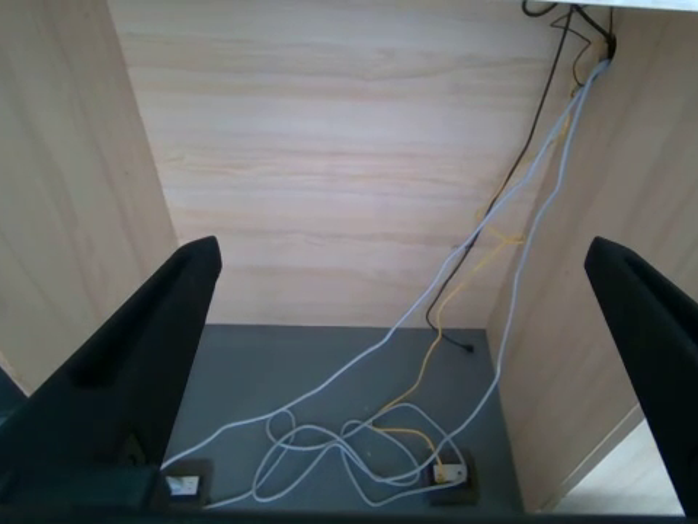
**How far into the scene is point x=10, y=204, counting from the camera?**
0.538 m

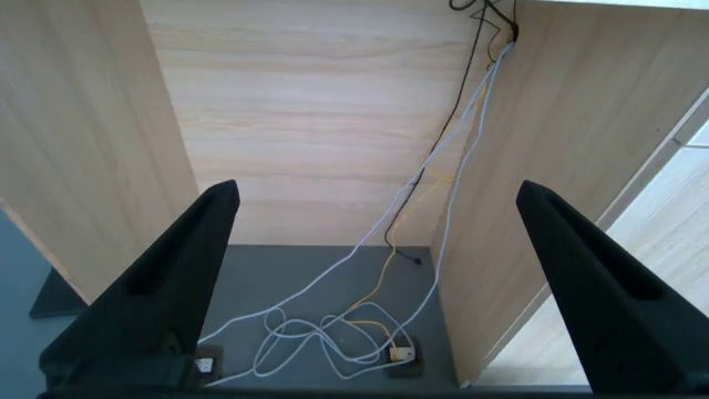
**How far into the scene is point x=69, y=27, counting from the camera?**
0.531 m

